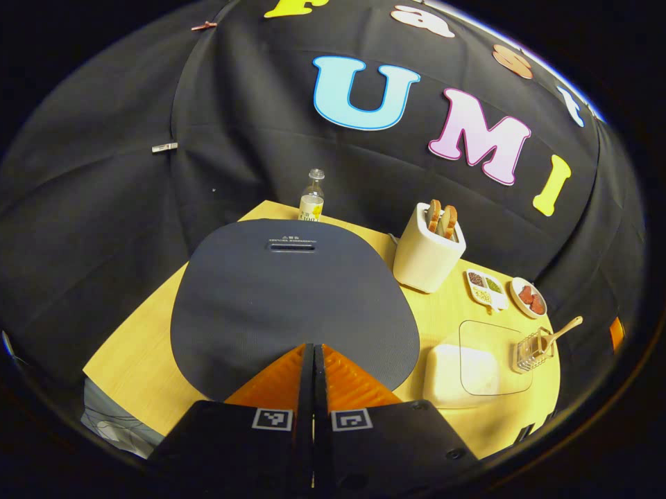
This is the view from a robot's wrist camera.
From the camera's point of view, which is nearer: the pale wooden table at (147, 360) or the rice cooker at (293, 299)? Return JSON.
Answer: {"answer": "rice cooker"}
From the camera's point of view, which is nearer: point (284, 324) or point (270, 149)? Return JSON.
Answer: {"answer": "point (284, 324)"}
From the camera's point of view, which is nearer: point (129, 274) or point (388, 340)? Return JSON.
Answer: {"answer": "point (388, 340)"}
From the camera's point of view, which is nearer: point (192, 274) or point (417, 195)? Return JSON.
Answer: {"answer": "point (192, 274)"}
